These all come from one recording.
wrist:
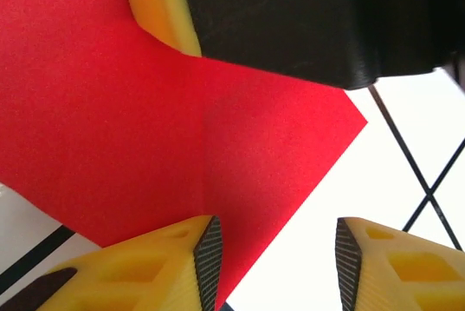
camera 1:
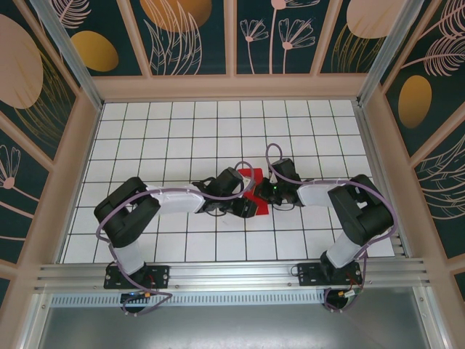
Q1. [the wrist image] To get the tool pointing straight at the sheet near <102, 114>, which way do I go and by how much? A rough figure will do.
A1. Aiming the tool tip at the sheet near <102, 114> without moving forward requires 5 cm to the left and 3 cm up.

